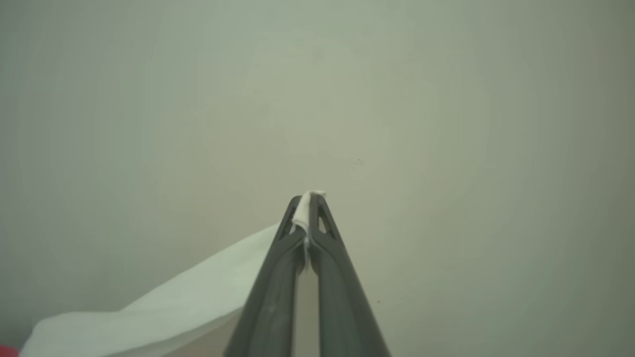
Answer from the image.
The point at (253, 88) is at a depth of 516 mm.
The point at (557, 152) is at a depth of 515 mm.
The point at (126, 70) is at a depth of 518 mm.
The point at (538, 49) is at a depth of 489 mm.
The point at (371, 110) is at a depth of 516 mm.
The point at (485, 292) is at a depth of 556 mm.
